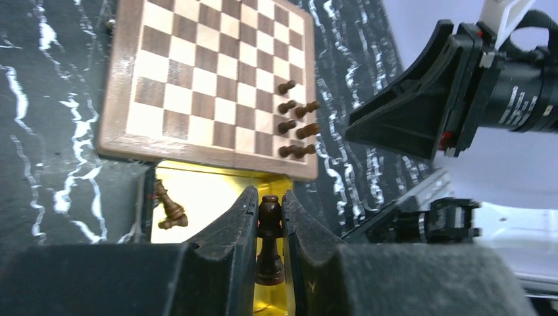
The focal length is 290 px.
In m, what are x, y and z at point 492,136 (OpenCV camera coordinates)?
(0.502, -0.056, 0.646)

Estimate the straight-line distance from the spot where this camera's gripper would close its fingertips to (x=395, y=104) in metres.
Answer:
0.147

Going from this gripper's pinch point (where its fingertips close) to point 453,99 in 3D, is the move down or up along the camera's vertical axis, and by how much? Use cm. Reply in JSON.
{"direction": "up", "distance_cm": 6.2}

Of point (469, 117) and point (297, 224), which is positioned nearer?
point (297, 224)

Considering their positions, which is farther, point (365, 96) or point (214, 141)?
point (365, 96)

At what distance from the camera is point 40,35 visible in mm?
270

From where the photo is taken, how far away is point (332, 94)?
0.527 meters

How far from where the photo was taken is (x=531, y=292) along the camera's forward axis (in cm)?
59.7

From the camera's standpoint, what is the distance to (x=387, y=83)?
25.97 inches

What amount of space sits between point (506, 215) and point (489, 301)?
51.4 centimetres

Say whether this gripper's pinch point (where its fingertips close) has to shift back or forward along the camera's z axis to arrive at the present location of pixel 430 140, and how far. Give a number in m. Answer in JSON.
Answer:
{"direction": "forward", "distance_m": 0.088}

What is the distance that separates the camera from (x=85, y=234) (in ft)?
0.868

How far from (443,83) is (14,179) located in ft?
1.167

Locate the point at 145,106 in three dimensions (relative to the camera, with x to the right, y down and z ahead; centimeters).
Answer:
(-13.3, -5.7, 29.5)

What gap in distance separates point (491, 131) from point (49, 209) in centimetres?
80.9

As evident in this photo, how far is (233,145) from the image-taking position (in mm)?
350

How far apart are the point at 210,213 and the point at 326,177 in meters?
0.217

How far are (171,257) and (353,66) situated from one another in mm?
614

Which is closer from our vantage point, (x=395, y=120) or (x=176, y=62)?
(x=395, y=120)

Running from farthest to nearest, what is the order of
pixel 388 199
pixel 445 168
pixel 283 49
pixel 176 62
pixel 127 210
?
pixel 445 168, pixel 388 199, pixel 283 49, pixel 176 62, pixel 127 210

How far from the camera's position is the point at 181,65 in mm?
327

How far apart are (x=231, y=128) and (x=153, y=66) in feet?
0.360

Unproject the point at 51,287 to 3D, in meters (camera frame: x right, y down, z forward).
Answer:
(-0.024, 0.014, 0.031)

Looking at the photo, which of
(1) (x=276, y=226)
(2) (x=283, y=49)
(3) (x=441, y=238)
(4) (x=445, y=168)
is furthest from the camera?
(4) (x=445, y=168)

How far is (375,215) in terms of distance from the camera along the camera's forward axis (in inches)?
21.30

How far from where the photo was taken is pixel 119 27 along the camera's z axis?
0.292 meters

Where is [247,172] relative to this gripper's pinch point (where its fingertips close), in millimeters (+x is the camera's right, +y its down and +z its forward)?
(-31, -3, 211)
